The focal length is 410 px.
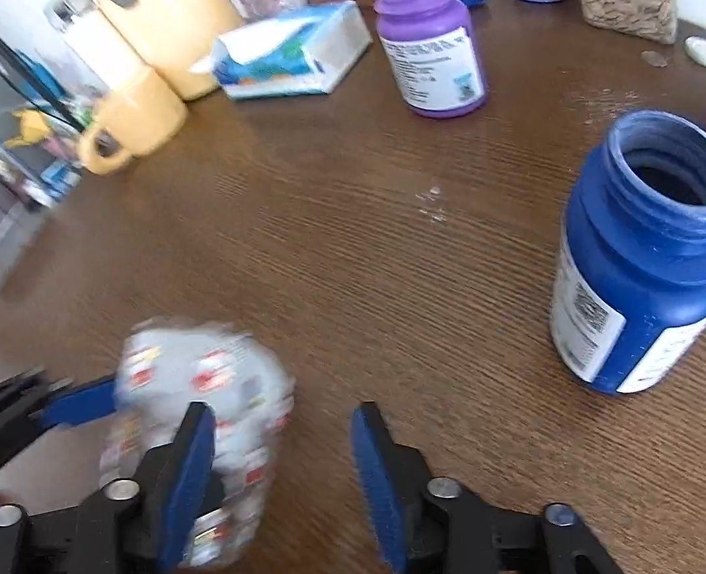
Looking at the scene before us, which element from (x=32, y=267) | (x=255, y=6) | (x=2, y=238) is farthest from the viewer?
(x=2, y=238)

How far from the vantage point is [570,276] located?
117mm

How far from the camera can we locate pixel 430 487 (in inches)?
3.11

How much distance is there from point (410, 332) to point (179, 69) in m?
0.431

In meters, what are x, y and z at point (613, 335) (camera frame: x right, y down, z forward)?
(0.082, 0.014, 0.107)

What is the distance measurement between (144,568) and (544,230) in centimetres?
21.2

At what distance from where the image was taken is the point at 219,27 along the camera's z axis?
401 mm

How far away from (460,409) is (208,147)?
0.333m

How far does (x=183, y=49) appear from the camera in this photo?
395 millimetres

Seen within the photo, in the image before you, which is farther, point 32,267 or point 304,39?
point 32,267

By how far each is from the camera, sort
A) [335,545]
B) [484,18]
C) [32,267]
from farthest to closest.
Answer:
1. [32,267]
2. [484,18]
3. [335,545]

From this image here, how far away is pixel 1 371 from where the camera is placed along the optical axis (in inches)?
12.57

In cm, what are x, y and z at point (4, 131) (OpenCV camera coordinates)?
(-206.5, -101.3, 166.4)

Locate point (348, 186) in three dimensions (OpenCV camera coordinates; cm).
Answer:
(-0.2, -6.5, 25.9)

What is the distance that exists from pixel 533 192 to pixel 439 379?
0.386ft

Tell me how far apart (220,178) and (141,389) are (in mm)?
229

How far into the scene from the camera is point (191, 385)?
0.453ft

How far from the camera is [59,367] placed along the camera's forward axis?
0.908 feet

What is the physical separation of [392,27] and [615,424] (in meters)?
0.242

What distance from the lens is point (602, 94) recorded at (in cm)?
22.7

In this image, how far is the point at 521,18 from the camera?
12.15 inches

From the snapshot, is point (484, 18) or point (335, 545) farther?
point (484, 18)

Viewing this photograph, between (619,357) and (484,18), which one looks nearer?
(619,357)
